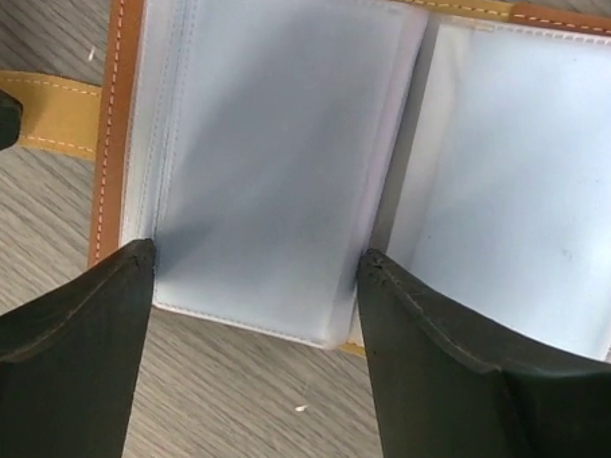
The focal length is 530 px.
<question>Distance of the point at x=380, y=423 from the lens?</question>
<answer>11.9 cm</answer>
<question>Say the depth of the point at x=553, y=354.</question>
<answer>7.9 cm</answer>
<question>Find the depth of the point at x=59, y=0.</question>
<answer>13.3 cm</answer>
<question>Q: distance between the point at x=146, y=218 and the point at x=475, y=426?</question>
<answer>10.4 cm</answer>
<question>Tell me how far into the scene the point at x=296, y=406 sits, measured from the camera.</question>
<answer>17.6 cm</answer>
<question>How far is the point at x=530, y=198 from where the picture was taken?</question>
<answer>13.3 cm</answer>
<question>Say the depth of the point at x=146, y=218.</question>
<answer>14.4 cm</answer>
